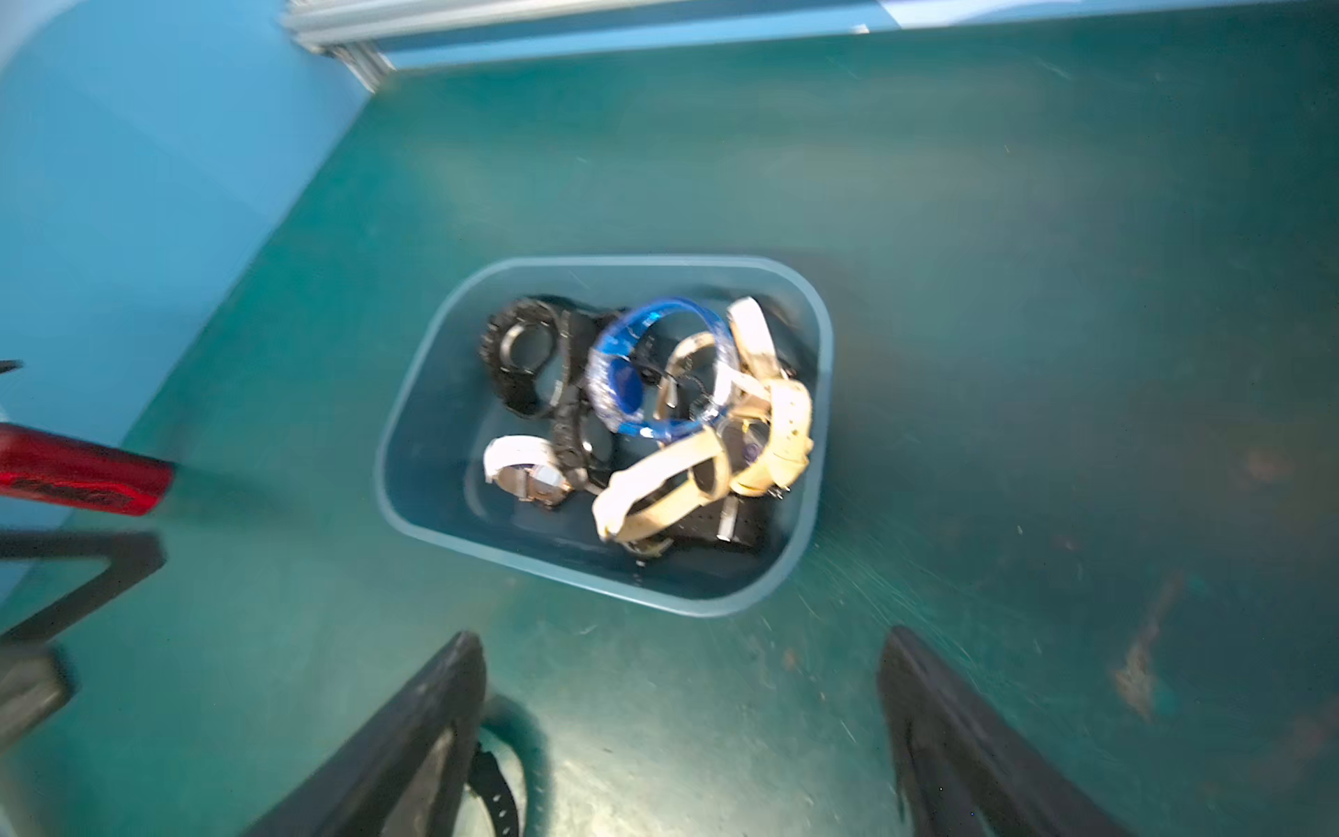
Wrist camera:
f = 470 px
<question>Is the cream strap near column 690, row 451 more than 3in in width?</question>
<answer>No.</answer>
